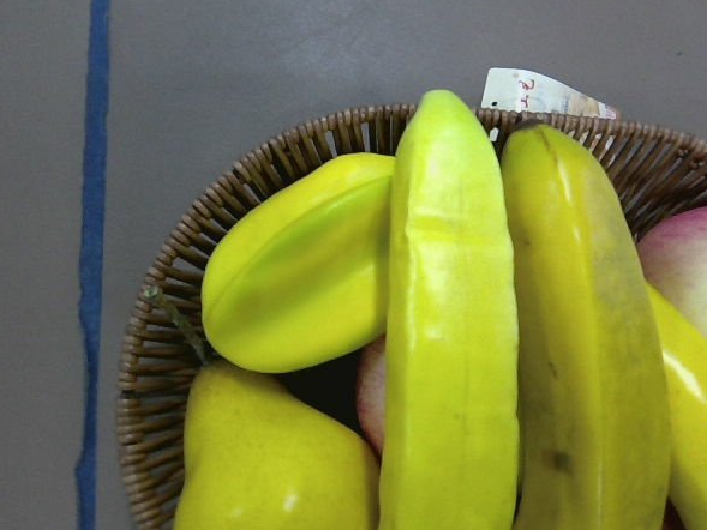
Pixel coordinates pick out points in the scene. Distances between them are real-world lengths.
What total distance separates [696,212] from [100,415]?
0.261m

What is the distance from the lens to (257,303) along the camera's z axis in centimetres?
18.5

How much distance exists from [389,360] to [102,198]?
168 millimetres

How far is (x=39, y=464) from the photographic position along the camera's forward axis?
0.235m

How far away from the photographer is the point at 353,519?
168 millimetres

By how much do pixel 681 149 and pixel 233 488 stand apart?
0.224 meters

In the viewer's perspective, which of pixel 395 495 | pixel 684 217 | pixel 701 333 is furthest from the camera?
pixel 684 217

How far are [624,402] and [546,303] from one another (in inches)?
1.30

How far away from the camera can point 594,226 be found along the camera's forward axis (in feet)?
0.515

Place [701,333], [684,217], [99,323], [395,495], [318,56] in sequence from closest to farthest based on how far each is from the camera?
[395,495]
[701,333]
[684,217]
[99,323]
[318,56]

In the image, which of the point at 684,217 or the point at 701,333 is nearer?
the point at 701,333

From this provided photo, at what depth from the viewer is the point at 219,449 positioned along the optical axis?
0.565 feet

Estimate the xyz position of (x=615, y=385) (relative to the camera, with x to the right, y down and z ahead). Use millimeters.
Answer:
(71, 33, 150)

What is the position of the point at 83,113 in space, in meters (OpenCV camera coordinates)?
(-0.121, -0.068, 0.250)

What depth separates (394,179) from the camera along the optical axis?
0.160 meters

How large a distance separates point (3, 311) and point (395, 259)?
18.8cm

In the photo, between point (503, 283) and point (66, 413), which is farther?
point (66, 413)

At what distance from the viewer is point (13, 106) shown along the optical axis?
0.247 metres

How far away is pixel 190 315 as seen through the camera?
215 mm

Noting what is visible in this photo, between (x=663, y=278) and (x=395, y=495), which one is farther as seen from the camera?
(x=663, y=278)

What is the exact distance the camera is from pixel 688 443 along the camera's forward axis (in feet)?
0.543

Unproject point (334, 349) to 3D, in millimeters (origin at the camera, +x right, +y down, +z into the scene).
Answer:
(-6, 28, 185)

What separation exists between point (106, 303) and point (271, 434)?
4.54 inches
